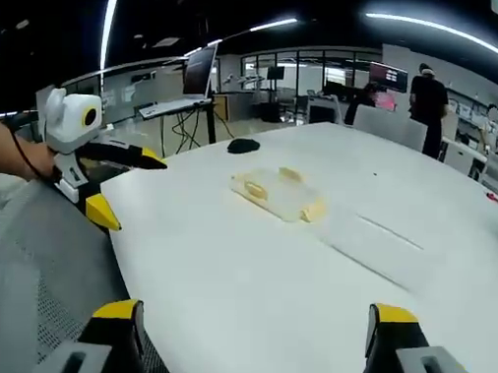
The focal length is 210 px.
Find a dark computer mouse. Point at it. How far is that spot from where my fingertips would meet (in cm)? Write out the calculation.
Where the fingertips would meet: at (269, 288), depth ≈ 12.8 cm
Dark computer mouse: at (241, 145), depth ≈ 61.3 cm
Ahead = object depth - fingertip depth = 61.3 - 12.8 = 48.5 cm
Right of the fingertips ≈ -4.4 cm
Down from the fingertips ≈ -23.5 cm
Total distance = sqrt(ahead^2 + right^2 + down^2) = sqrt(48.5^2 + (-4.4)^2 + (-23.5)^2) = 54.1 cm
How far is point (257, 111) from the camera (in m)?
4.996
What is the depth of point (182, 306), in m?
0.202
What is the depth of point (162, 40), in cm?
394.8
